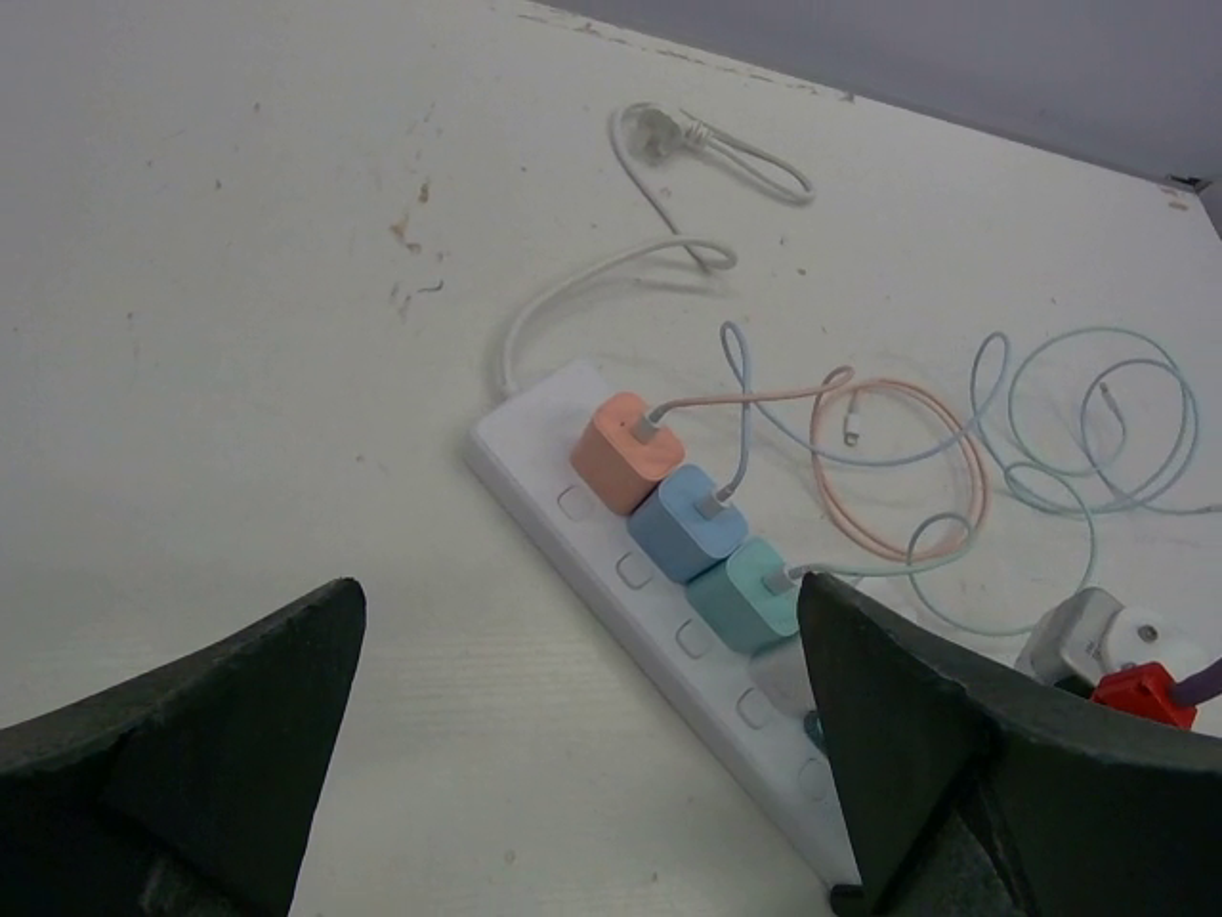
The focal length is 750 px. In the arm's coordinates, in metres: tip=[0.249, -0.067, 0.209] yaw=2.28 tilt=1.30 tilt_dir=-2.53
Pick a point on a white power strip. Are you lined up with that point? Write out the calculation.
White power strip: pixel (520, 444)
Going straight down, the gripper lands at: (450, 710)
Offset right in the picture ~ 0.021 m
Offset up in the picture ~ 0.123 m
Picture right, in the arm's axes = (cos(yaw), sin(yaw)) = (cos(2.28), sin(2.28)) = (-0.651, 0.759)
Picture up, in the arm's axes = (-sin(yaw), cos(yaw)) = (-0.759, -0.651)
Move = offset right * picture right + offset up * picture up = 0.021 * (-0.651, 0.759) + 0.123 * (-0.759, -0.651) = (-0.107, -0.064) m
New position = tip + move = (0.249, -0.067) + (-0.107, -0.064) = (0.142, -0.131) m
Distance to move = sqrt((-0.107)**2 + (-0.064)**2) = 0.125 m
Lined up (within 0.02 m)? 0.125 >= 0.02, so no
